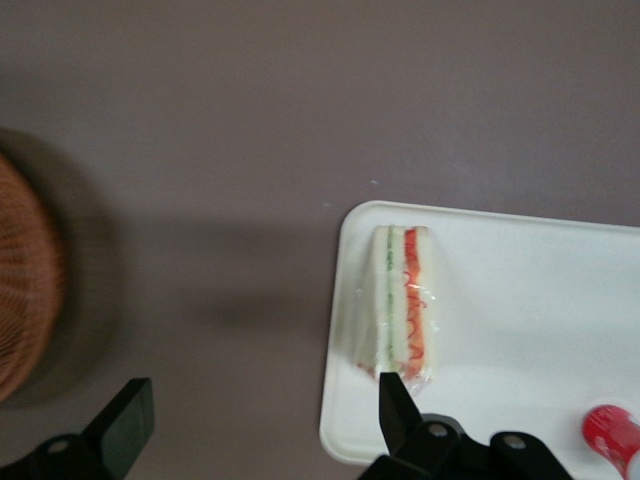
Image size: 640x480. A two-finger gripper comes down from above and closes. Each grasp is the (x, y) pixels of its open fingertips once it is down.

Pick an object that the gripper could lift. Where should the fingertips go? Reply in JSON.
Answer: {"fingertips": [[347, 326], [453, 329]]}

